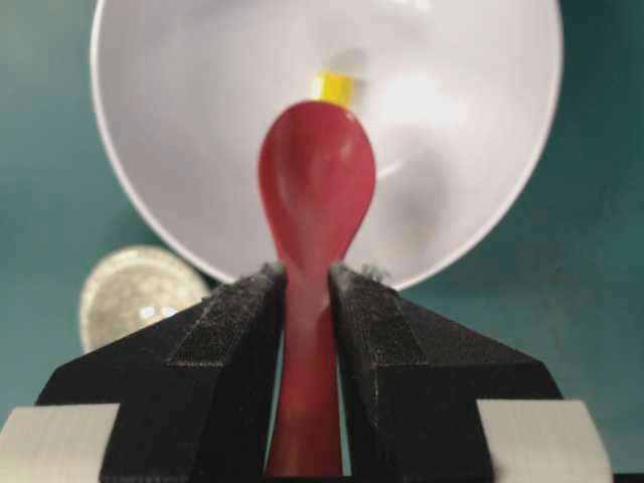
please estimate depth for pixel 189,270
(Unit: cm) Answer: Around 27cm.
please estimate depth for pixel 357,238
(Unit: cm) Answer: Around 24cm.
please estimate depth for pixel 349,215
(Unit: cm) Answer: Around 18cm.
